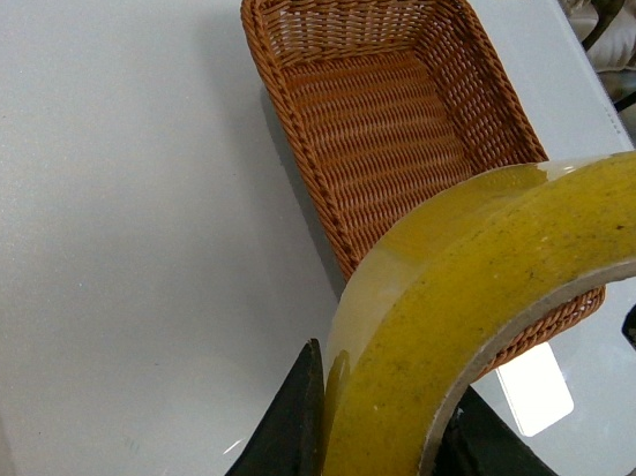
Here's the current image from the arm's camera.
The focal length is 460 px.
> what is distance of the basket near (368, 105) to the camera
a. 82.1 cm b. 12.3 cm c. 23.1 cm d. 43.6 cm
d. 43.6 cm
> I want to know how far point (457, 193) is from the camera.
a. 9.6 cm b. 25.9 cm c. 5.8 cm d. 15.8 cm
a. 9.6 cm
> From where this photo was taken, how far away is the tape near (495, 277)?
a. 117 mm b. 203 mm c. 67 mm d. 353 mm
c. 67 mm
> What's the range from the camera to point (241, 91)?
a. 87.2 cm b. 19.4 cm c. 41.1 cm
c. 41.1 cm
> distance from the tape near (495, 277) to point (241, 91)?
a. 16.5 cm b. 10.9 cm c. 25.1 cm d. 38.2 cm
d. 38.2 cm
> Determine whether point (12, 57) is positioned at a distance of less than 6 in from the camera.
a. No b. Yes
a. No
